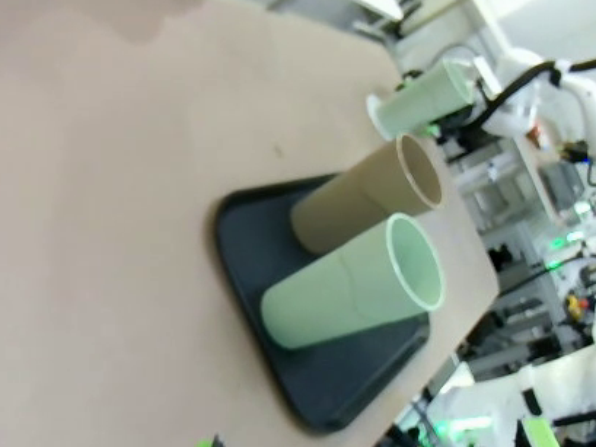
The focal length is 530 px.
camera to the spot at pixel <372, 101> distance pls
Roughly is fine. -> The spot at pixel <372, 101> sits about 0.94 m away.
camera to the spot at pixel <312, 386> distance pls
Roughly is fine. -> The spot at pixel <312, 386> sits about 0.52 m away.
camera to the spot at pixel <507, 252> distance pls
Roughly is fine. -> The spot at pixel <507, 252> sits about 2.50 m away.
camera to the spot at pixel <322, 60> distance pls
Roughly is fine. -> The spot at pixel <322, 60> sits about 0.85 m away.
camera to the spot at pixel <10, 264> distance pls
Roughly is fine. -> The spot at pixel <10, 264> sits about 0.34 m away.
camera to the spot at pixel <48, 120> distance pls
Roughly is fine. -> The spot at pixel <48, 120> sits about 0.41 m away.
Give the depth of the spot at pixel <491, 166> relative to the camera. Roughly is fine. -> The camera is 2.13 m from the spot at pixel <491, 166>.
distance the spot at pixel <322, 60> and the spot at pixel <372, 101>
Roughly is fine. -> Around 0.14 m, point to point.
